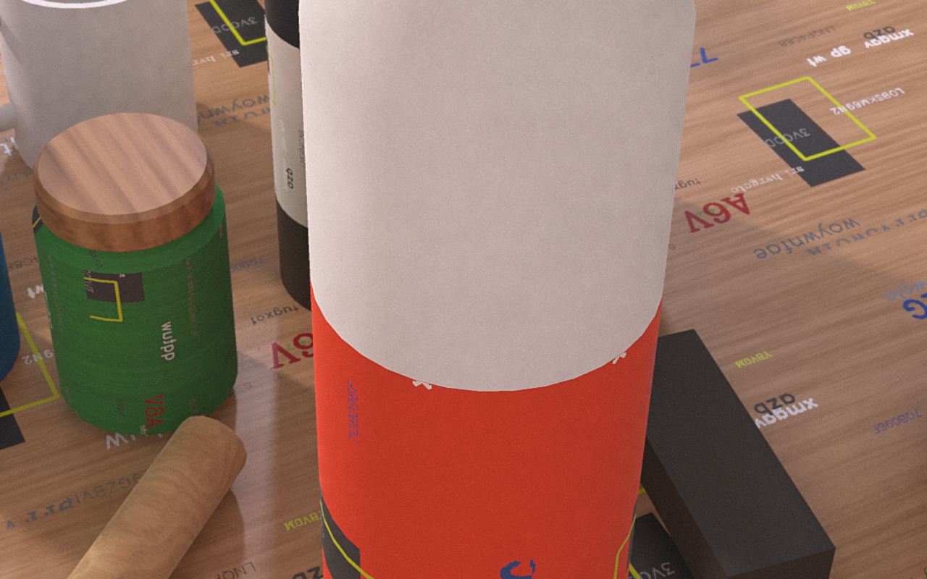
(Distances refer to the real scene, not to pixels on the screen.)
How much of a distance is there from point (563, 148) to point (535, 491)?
10.5 cm

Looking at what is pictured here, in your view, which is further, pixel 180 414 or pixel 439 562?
pixel 180 414

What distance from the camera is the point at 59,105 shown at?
707 millimetres

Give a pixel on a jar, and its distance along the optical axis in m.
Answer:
[135,272], 0.577 m

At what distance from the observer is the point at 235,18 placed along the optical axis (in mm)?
825

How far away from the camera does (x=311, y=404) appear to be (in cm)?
64.5

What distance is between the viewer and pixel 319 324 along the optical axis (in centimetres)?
45.5

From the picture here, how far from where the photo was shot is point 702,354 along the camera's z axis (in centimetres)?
63.6

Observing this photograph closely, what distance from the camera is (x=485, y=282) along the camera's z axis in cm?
40.9

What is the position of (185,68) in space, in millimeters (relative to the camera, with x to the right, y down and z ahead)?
(-109, -87, 728)

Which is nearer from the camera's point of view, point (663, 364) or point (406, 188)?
point (406, 188)

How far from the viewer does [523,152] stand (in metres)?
0.39

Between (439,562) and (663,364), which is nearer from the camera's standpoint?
(439,562)

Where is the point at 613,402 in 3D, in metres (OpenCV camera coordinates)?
(0.036, 0.027, 0.452)

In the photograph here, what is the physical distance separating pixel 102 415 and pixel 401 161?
0.26m

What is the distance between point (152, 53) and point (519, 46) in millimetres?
354

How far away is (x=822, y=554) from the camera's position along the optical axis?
0.57 meters

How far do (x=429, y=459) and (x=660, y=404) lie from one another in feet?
0.60
